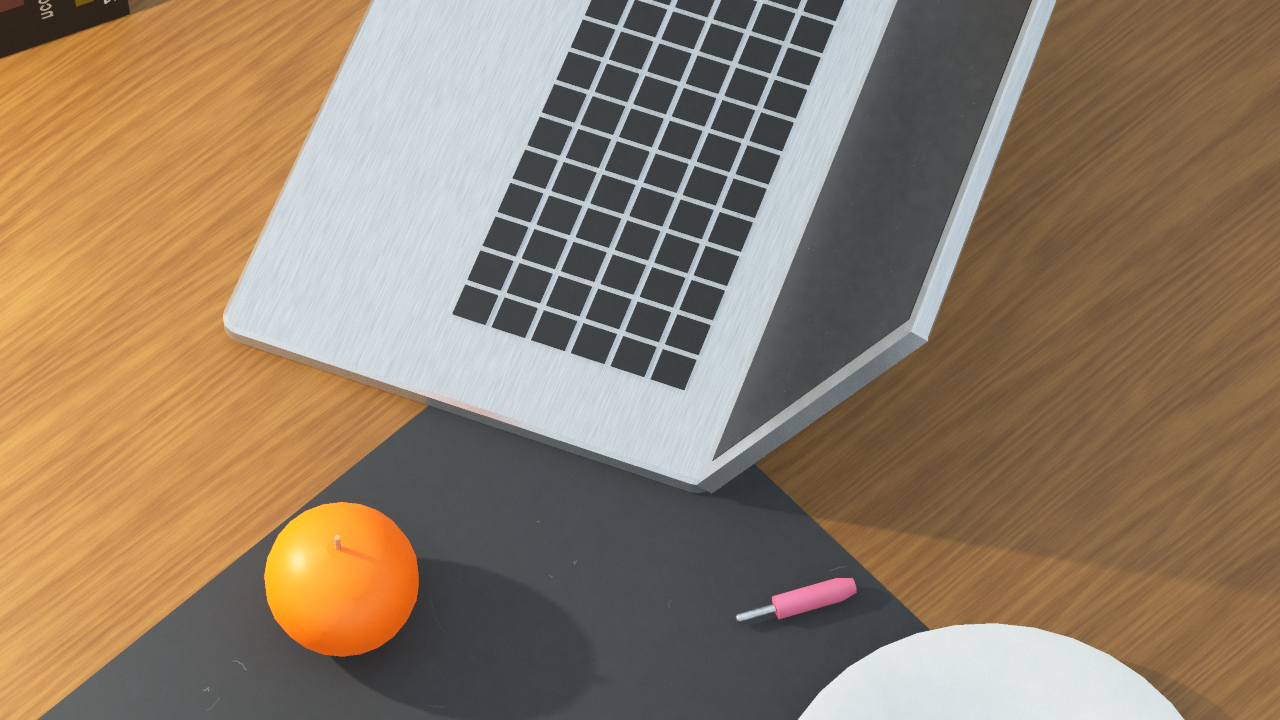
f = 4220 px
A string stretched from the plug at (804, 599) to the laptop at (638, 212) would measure 0.7 ft.
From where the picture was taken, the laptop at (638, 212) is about 6.3 ft away.
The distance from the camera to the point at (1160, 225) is 6.4 ft.
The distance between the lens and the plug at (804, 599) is 6.0 ft.
